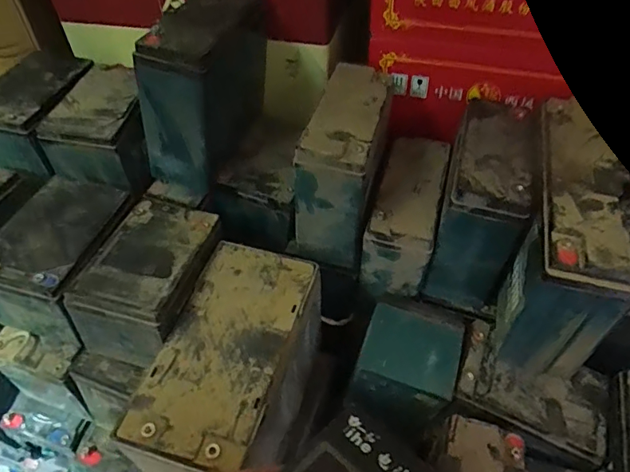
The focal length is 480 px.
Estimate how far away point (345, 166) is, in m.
0.524
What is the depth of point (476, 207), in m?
0.516
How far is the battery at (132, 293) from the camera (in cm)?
51.1
